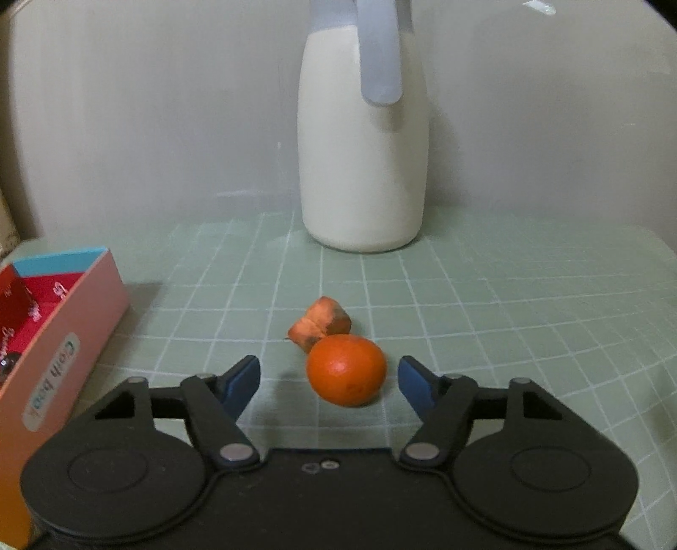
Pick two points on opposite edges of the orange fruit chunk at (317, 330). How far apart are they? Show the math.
Actual span ≈ 3.4 cm
Endpoints: (300, 348), (341, 307)
Apparent span = √((341 − 300)² + (348 − 307)²) = 58 px
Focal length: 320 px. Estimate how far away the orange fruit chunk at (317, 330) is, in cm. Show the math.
Distance = focal length × actual span ÷ apparent span = 320 × 3.4 ÷ 58 = 18.8 cm
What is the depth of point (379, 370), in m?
0.152
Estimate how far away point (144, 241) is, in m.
0.355
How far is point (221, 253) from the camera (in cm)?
31.4
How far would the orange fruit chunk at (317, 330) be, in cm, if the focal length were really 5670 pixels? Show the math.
Distance = focal length × actual span ÷ apparent span = 5670 × 3.4 ÷ 58 = 332.4 cm
